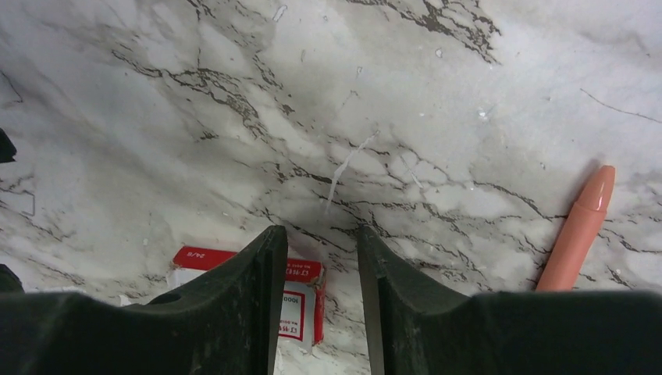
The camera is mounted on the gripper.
Check: the orange pen lies to the left of the end effector?
Options: No | Yes
No

